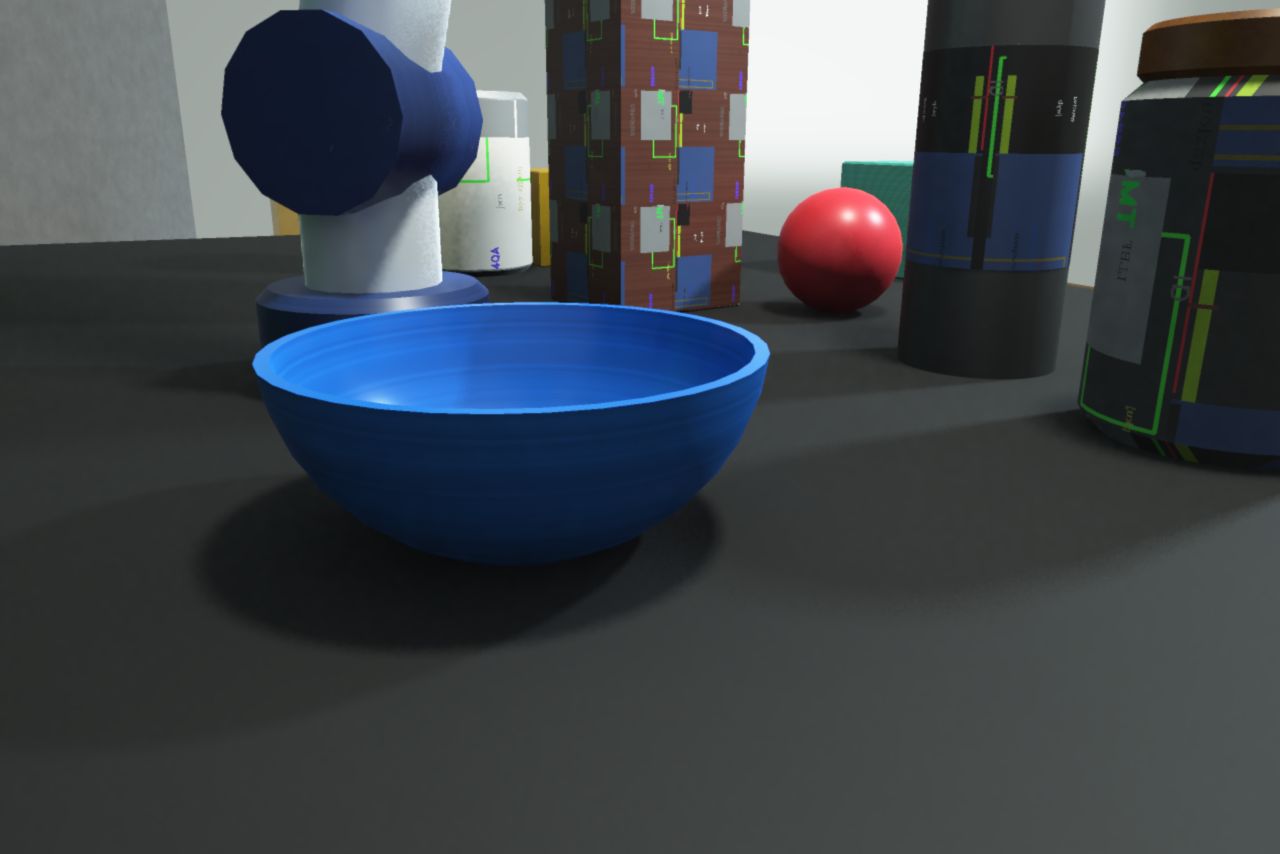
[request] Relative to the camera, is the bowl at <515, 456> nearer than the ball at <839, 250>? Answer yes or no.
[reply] Yes.
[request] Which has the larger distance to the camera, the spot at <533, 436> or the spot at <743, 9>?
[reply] spot at <743, 9>
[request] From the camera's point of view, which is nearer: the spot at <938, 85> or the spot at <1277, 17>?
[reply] spot at <1277, 17>
